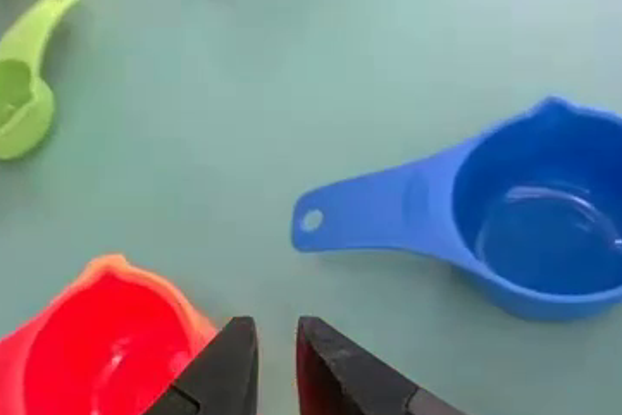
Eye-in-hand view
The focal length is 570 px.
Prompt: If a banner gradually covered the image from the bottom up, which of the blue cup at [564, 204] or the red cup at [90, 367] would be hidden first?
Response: The red cup.

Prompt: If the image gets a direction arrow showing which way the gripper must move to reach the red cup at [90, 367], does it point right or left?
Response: Left.

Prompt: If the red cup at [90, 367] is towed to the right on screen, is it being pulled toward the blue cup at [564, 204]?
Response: Yes.

